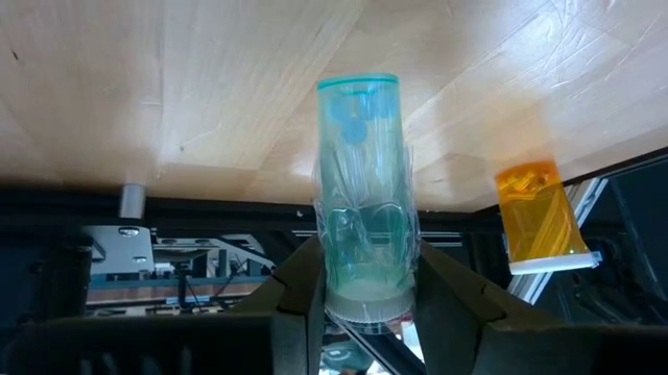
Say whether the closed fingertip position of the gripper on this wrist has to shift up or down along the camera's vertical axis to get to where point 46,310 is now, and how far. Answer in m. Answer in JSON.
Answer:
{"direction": "down", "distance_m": 0.044}

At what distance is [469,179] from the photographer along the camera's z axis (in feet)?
0.758

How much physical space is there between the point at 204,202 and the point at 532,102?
19.4 cm

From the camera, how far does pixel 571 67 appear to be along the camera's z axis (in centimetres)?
11.9

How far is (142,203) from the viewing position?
0.189 m

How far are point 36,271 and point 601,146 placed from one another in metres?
0.316

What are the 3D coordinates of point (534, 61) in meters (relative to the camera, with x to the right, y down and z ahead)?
(0.068, -0.044, 0.115)

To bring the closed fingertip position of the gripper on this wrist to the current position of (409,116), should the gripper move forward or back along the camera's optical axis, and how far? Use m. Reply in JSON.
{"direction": "forward", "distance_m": 0.034}

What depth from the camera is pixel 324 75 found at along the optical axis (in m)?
0.112

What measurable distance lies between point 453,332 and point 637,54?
0.121 m

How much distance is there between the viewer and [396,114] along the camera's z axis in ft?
0.291

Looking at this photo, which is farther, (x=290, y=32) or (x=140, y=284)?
(x=140, y=284)

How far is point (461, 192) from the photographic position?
25.6cm

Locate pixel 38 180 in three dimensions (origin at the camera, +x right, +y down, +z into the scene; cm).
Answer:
(-15.4, -0.5, 17.2)

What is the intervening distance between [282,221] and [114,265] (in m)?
0.156

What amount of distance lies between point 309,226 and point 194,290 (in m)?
1.397

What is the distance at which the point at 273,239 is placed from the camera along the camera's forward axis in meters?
0.241

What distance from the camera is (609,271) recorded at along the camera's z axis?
0.396 metres

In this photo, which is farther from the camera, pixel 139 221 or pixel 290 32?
pixel 139 221

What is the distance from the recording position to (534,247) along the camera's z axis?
0.202 meters

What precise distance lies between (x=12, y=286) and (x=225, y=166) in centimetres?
11.9

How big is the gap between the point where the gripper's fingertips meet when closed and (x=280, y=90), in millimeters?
62

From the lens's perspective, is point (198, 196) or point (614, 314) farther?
point (614, 314)

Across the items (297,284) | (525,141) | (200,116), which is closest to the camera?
(297,284)

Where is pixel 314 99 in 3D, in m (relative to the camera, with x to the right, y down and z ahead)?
(-0.008, -0.034, 0.126)

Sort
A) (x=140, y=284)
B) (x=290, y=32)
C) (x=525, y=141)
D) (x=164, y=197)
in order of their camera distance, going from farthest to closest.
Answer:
(x=140, y=284) > (x=164, y=197) > (x=525, y=141) > (x=290, y=32)

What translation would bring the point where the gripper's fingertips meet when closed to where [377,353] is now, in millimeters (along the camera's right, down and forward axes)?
(20, 100, 137)
